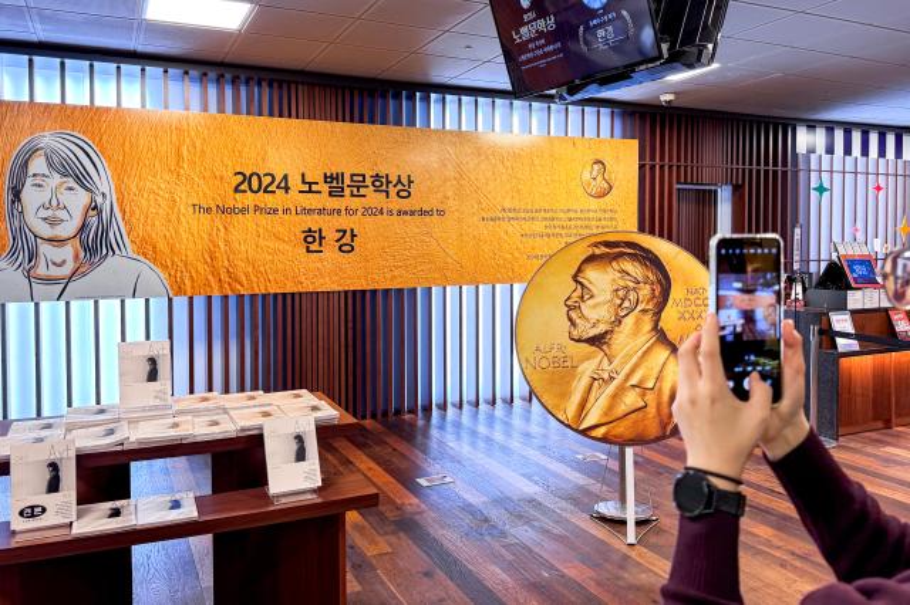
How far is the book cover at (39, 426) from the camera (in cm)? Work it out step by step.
Edges: (7, 432), (65, 428)
True size ≈ 22.0 cm
Size in the image = sqrt((65 - 7)^2 + (432 - 428)^2) = 58 px
Focal length ≈ 770 px
Depth = focal length * true size / size in the image = 770 * 22.0 / 58 = 292.1 cm
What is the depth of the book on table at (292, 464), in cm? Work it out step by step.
Edges: (284, 415), (295, 496)
True size ≈ 27.4 cm
Size in the image = sqrt((295 - 284)^2 + (496 - 415)^2) = 82 px
Depth = focal length * true size / size in the image = 770 * 27.4 / 82 = 257.3 cm
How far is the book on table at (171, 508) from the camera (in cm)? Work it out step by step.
Edges: (136, 512), (197, 505)
True size ≈ 19.8 cm
Size in the image = sqrt((197 - 136)^2 + (512 - 505)^2) = 61 px
Depth = focal length * true size / size in the image = 770 * 19.8 / 61 = 249.9 cm
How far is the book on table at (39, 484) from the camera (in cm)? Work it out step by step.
Edges: (44, 439), (44, 528)
True size ≈ 26.5 cm
Size in the image = 528 - 439 = 89 px
Depth = focal length * true size / size in the image = 770 * 26.5 / 89 = 229.3 cm
